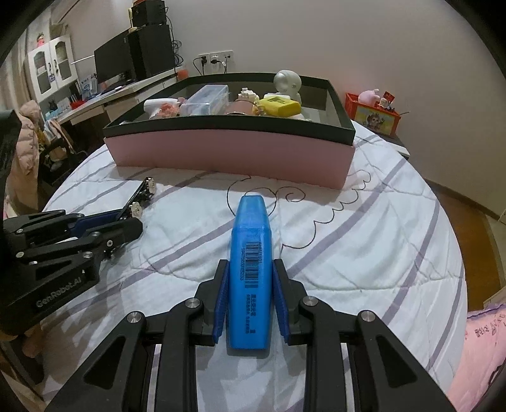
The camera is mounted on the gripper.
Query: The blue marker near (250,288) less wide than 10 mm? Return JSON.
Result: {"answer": false}
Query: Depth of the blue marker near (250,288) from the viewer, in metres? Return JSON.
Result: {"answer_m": 0.099}
